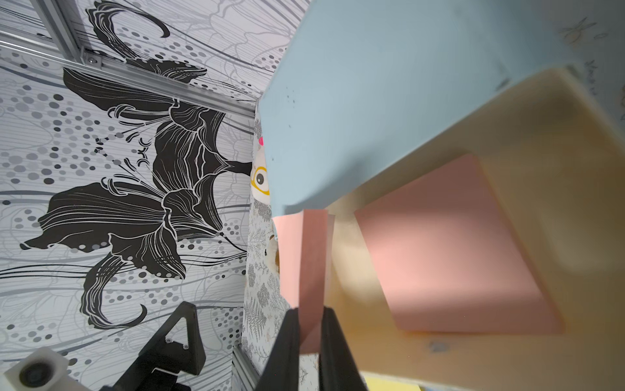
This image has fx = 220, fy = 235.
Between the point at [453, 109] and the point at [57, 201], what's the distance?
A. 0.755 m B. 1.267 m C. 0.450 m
A
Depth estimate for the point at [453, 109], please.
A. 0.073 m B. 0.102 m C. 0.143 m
A
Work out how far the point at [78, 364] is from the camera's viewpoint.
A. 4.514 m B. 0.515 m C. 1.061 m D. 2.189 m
B
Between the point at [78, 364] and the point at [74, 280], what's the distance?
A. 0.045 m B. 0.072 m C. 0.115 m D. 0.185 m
D
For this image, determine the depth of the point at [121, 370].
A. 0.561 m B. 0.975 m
A
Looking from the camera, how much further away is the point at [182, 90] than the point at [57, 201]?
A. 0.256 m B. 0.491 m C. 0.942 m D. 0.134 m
D
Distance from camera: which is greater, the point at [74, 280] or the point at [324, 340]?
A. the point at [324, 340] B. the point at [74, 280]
B
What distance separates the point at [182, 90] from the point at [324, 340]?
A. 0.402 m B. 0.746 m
B
